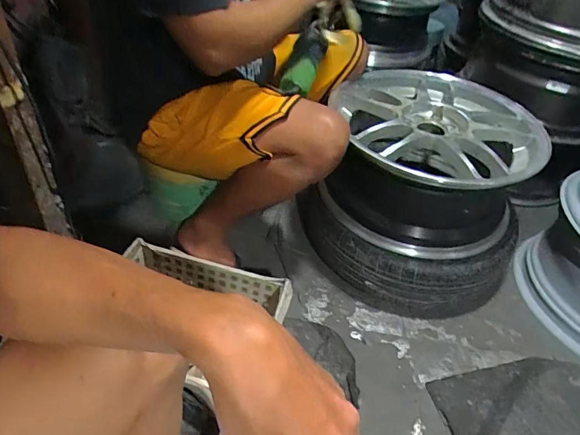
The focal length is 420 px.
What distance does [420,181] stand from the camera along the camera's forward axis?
766 mm

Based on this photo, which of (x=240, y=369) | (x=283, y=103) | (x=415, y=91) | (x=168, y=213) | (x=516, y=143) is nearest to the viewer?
(x=240, y=369)

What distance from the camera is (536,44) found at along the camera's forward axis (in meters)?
0.997

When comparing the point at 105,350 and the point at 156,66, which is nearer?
the point at 105,350

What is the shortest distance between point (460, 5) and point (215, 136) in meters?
1.468

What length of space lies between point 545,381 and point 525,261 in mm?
305

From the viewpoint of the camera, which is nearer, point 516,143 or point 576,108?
point 516,143

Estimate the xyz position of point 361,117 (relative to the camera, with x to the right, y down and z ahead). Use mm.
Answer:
(171, -240, 993)

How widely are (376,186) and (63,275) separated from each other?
2.141 feet

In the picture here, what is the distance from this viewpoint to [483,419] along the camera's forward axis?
769 mm

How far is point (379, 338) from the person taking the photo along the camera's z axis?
0.885 meters

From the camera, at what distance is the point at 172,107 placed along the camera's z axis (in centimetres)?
82.5

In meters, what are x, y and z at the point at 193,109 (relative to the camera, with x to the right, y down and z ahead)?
(-0.182, -0.203, 0.781)

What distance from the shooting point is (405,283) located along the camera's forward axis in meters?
0.877

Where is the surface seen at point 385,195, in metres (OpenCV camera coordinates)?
(0.195, -0.046, 0.848)

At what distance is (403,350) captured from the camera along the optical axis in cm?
86.4

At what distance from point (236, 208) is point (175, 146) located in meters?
0.263

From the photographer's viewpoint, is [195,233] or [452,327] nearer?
[452,327]

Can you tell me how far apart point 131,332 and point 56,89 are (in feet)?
2.939

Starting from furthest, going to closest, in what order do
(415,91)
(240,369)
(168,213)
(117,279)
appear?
(168,213) → (415,91) → (117,279) → (240,369)

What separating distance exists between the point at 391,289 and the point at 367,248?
4.44 inches

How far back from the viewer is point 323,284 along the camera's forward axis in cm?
98.7

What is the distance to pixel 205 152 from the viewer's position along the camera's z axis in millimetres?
779
